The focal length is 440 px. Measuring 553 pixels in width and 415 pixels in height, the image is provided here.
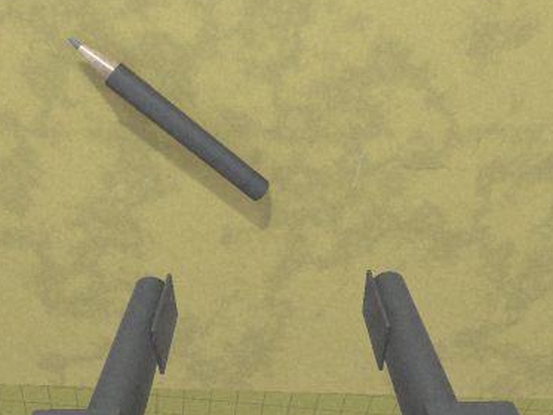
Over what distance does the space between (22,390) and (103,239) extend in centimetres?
16.7

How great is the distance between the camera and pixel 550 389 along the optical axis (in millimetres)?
345

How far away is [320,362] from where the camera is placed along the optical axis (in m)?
0.327

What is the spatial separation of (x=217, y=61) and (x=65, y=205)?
12.7cm

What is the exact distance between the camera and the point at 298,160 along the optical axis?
250mm

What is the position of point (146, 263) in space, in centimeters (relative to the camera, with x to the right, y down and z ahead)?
(-8.5, 3.6, 28.1)

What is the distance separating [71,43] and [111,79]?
0.082 ft

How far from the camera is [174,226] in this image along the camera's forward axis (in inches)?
10.58

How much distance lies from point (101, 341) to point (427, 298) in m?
0.233

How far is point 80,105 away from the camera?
0.232m

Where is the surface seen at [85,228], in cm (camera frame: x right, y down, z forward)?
(-11.9, 1.3, 26.8)

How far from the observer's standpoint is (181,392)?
0.341m

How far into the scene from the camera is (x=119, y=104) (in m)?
0.233

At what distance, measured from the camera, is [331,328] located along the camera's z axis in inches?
12.24
